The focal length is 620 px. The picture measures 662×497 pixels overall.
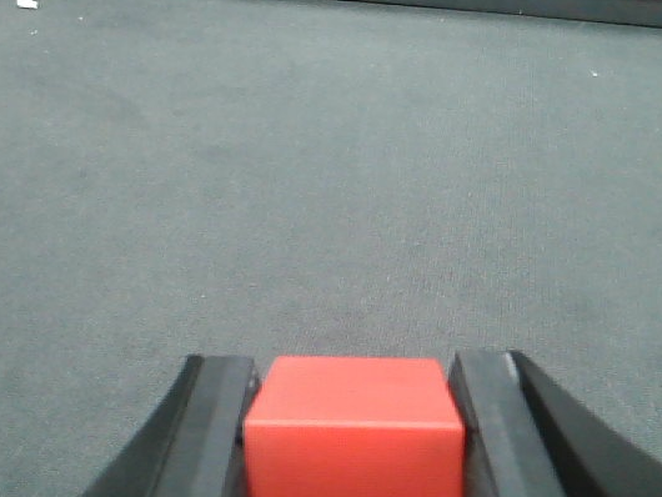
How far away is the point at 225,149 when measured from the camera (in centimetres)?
62.3

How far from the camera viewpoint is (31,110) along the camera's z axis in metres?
0.682

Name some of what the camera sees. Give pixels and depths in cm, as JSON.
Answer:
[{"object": "worktop", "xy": [324, 135], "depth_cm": 64.2}, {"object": "block", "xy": [356, 460], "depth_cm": 9.7}]

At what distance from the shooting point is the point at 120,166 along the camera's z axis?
602mm

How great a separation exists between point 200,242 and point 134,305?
0.262 feet

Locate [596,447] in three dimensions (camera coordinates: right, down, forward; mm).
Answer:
(35, 27, 83)

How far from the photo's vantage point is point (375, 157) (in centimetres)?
60.8

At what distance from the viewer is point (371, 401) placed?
0.341ft

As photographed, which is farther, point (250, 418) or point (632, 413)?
point (632, 413)

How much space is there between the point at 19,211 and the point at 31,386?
202mm

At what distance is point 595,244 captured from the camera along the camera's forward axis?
504 millimetres

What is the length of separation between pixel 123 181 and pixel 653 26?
2.368ft

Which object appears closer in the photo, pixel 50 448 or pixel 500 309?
pixel 50 448

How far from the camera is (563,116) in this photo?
0.659m

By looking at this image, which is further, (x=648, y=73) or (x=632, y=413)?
(x=648, y=73)

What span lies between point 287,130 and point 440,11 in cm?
38.0

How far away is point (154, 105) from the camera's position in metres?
0.692

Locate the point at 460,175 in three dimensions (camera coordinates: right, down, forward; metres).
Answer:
(0.123, -0.070, 0.582)
